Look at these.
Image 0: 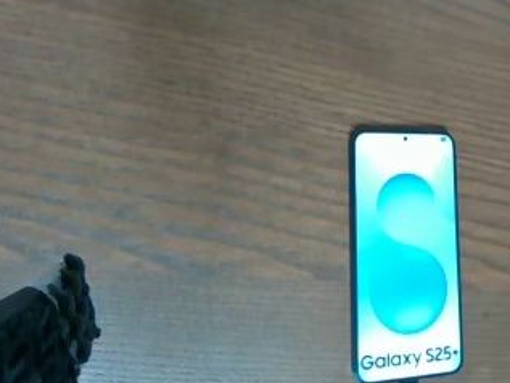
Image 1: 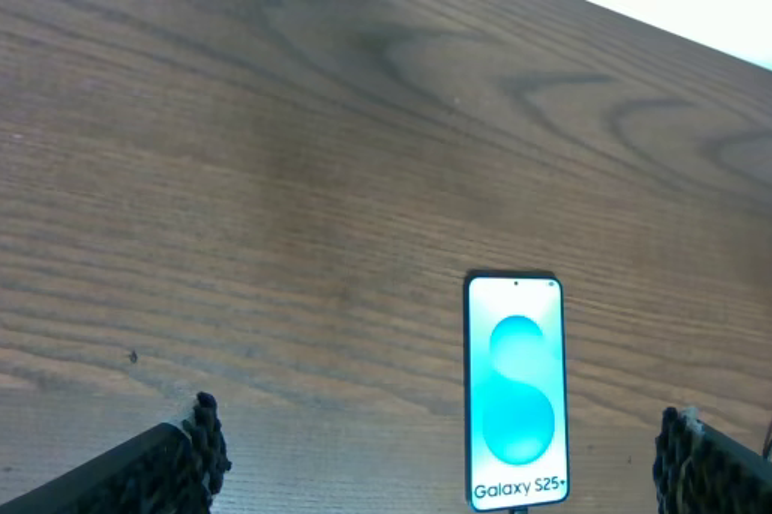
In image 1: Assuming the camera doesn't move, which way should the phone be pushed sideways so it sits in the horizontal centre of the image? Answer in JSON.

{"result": "left"}

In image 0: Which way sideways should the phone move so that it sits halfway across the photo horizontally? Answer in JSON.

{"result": "left"}

